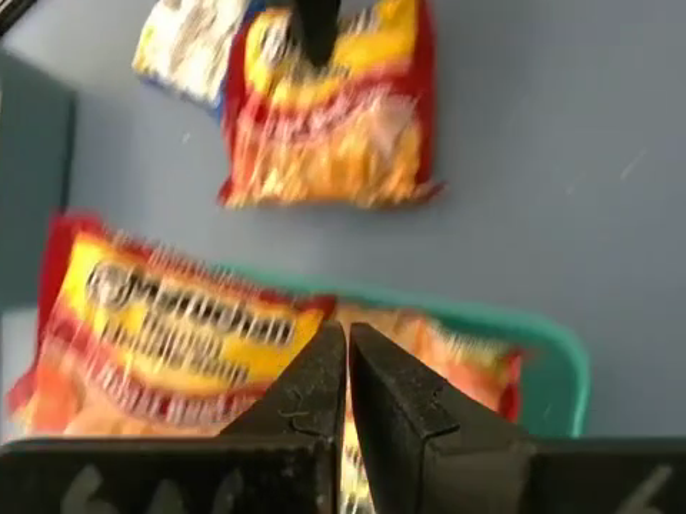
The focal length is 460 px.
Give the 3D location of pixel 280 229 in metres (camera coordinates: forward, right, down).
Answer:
(0.299, -0.041, -0.018)

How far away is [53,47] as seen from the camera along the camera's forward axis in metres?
0.49

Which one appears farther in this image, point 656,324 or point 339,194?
point 339,194

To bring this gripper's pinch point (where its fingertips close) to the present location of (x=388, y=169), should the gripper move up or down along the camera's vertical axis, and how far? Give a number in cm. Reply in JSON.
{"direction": "up", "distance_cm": 6.2}

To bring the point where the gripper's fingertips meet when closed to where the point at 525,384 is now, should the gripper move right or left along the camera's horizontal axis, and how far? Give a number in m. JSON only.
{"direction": "right", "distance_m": 0.081}

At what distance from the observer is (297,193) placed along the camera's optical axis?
0.808 feet

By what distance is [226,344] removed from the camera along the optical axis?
196 mm

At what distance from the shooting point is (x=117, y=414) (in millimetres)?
182

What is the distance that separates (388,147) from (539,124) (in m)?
0.07

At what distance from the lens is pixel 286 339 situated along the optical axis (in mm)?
202

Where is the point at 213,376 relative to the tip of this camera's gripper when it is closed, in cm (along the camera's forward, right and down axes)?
(8.3, -5.6, 3.1)

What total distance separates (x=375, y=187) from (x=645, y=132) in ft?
0.38

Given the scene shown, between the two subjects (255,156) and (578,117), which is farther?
(255,156)

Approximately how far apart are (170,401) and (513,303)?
0.526 ft

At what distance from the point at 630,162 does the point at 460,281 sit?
0.09 meters

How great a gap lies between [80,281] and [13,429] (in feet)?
1.29

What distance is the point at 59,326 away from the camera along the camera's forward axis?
7.43 inches

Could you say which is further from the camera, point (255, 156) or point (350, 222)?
point (350, 222)

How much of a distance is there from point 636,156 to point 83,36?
1.636 feet

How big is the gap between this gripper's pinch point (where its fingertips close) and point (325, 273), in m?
0.17

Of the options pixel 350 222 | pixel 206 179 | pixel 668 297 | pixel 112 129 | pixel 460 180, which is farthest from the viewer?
pixel 112 129

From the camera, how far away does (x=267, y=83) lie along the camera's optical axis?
23.6 centimetres

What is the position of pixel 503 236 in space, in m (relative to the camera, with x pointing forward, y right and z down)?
(0.229, 0.077, -0.010)

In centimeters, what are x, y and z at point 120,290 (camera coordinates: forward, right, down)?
(18.8, -9.4, 1.4)

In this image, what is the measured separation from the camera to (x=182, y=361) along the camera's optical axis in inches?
7.46

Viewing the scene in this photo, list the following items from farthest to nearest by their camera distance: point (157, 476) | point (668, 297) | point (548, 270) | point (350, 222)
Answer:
point (350, 222) → point (548, 270) → point (668, 297) → point (157, 476)

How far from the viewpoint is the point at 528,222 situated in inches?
8.83
